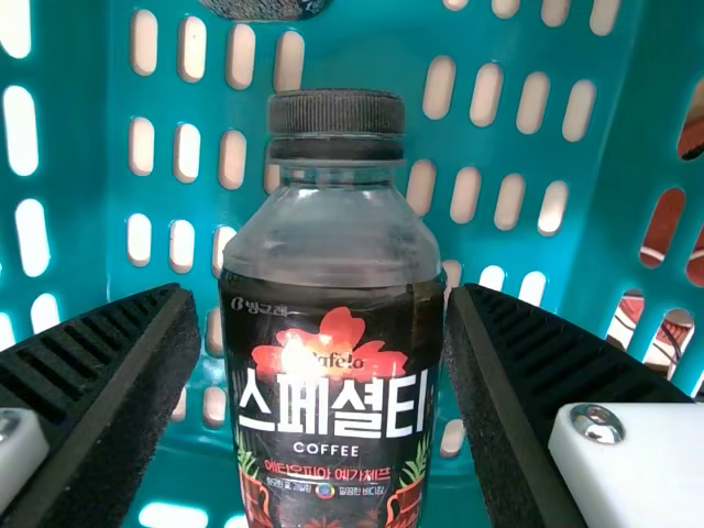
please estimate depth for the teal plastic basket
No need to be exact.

Looks like 16 centimeters.

